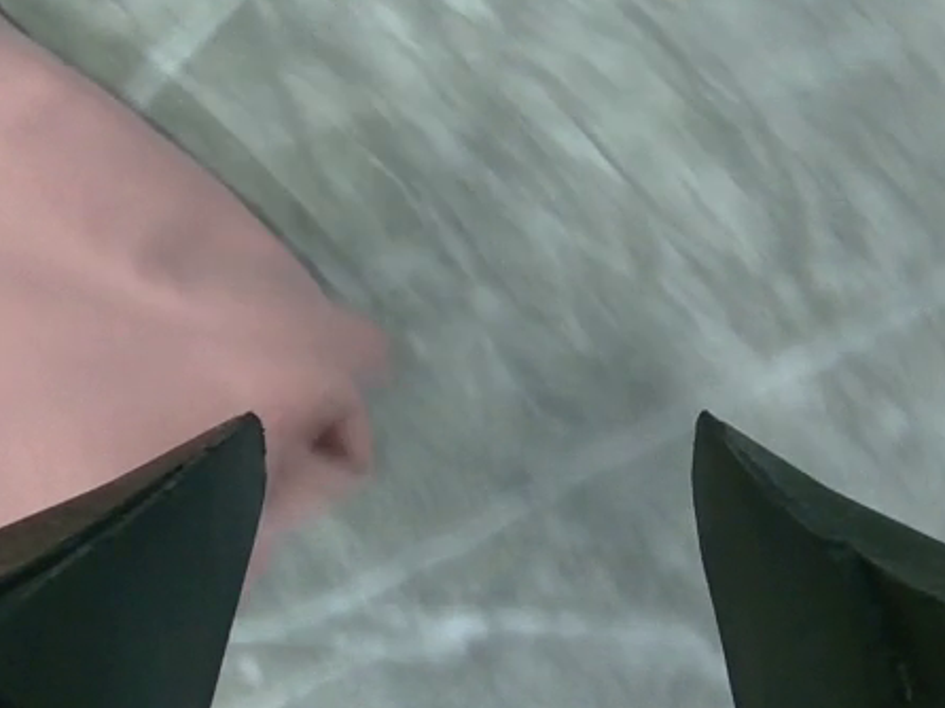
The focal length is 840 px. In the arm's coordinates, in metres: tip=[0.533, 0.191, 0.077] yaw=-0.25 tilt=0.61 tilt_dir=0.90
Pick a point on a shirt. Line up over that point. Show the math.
Shirt: pixel (1, 316)
Where the gripper would land: (420, 338)
Error right in the image: about -0.085 m
Error up in the image: about 0.017 m
Image right, in the arm's axes = (cos(yaw), sin(yaw)) = (cos(-0.25), sin(-0.25)) = (0.969, -0.247)
Image up, in the arm's axes = (-sin(yaw), cos(yaw)) = (0.247, 0.969)
Move = error right * image right + error up * image up = -0.085 * (0.969, -0.247) + 0.017 * (0.247, 0.969) = (-0.078, 0.037) m
Target = tip + move = (0.533, 0.191) + (-0.078, 0.037) = (0.455, 0.228) m
Distance to move = sqrt((-0.078)^2 + 0.037^2) = 0.086 m
Already lined up (within 0.02 m)? 0.086 >= 0.02, so no
